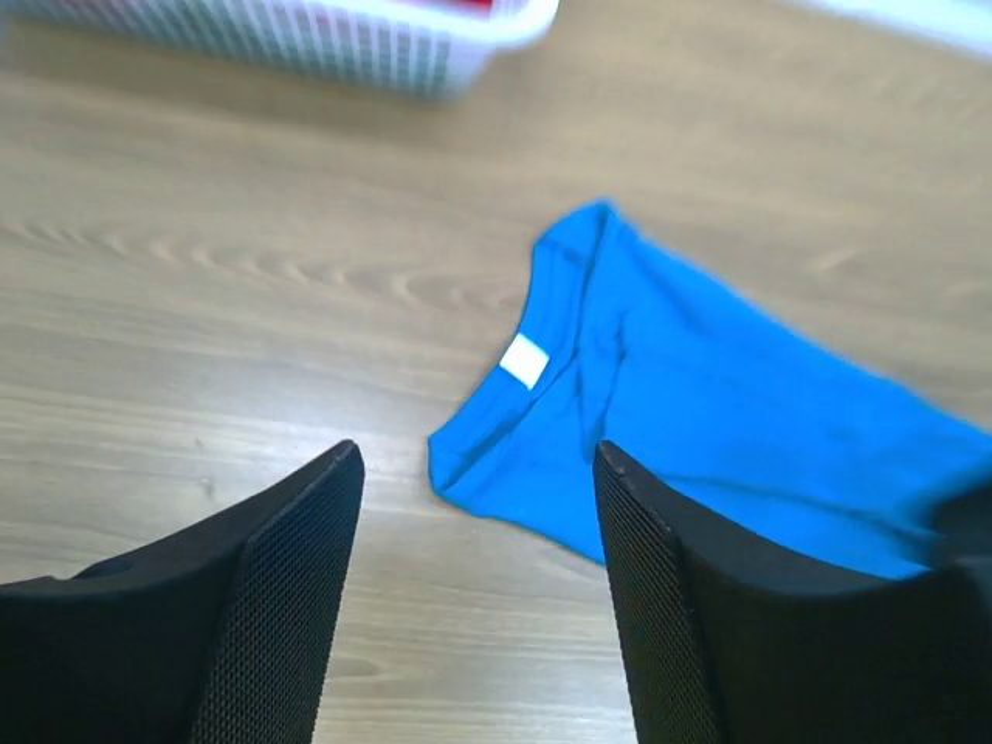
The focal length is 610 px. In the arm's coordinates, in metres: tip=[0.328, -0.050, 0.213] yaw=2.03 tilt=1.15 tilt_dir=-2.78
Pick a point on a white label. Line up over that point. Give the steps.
White label: at (524, 360)
Where the gripper would land: (413, 505)
Offset right in the picture: about 0.062 m
Offset up in the picture: about 0.085 m
Picture right, in the arm's axes = (cos(yaw), sin(yaw)) = (cos(2.03), sin(2.03)) = (-0.443, 0.896)
Picture up, in the arm's axes = (-sin(yaw), cos(yaw)) = (-0.896, -0.443)
Move = offset right * picture right + offset up * picture up = 0.062 * (-0.443, 0.896) + 0.085 * (-0.896, -0.443) = (-0.104, 0.018) m
New position = tip + move = (0.328, -0.050) + (-0.104, 0.018) = (0.224, -0.032) m
Distance to move = sqrt((-0.104)^2 + 0.018^2) = 0.106 m
Lined up already (within 0.02 m)? 0.106 >= 0.02, so no
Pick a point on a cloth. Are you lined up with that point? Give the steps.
Cloth: at (636, 352)
Where the gripper would land: (413, 505)
Offset right in the picture: about 0.131 m
Offset up in the picture: about 0.093 m
Picture right, in the arm's axes = (cos(yaw), sin(yaw)) = (cos(2.03), sin(2.03)) = (-0.443, 0.896)
Picture up, in the arm's axes = (-sin(yaw), cos(yaw)) = (-0.896, -0.443)
Move = offset right * picture right + offset up * picture up = 0.131 * (-0.443, 0.896) + 0.093 * (-0.896, -0.443) = (-0.141, 0.076) m
New position = tip + move = (0.328, -0.050) + (-0.141, 0.076) = (0.187, 0.026) m
Distance to move = sqrt((-0.141)^2 + 0.076^2) = 0.160 m
Lined up (within 0.02 m)? 0.160 >= 0.02, so no
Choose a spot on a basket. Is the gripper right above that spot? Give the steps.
Basket: at (419, 50)
Where the gripper would land: (413, 505)
Offset right in the picture: about -0.011 m
Offset up in the picture: about 0.234 m
Picture right, in the arm's axes = (cos(yaw), sin(yaw)) = (cos(2.03), sin(2.03)) = (-0.443, 0.896)
Picture up, in the arm's axes = (-sin(yaw), cos(yaw)) = (-0.896, -0.443)
Move = offset right * picture right + offset up * picture up = -0.011 * (-0.443, 0.896) + 0.234 * (-0.896, -0.443) = (-0.205, -0.114) m
New position = tip + move = (0.328, -0.050) + (-0.205, -0.114) = (0.123, -0.164) m
Distance to move = sqrt((-0.205)^2 + (-0.114)^2) = 0.235 m
Lined up (within 0.02 m)? 0.235 >= 0.02, so no
